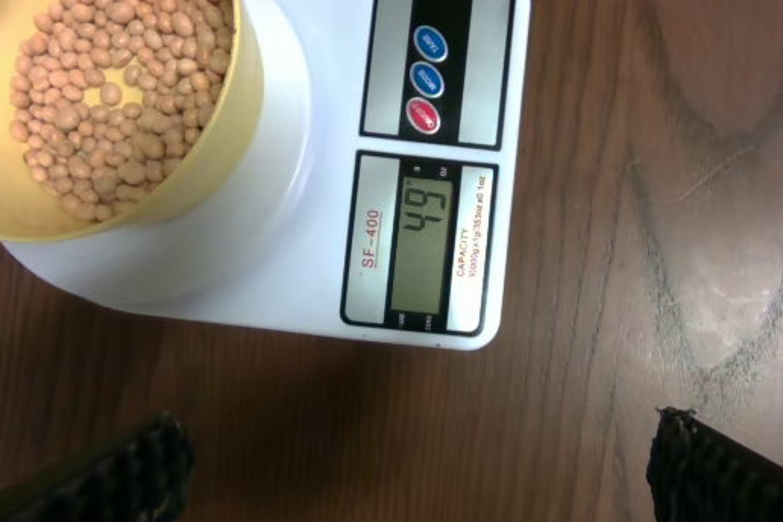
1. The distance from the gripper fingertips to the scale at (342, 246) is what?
4.4in
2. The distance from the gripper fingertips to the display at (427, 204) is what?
4.6in
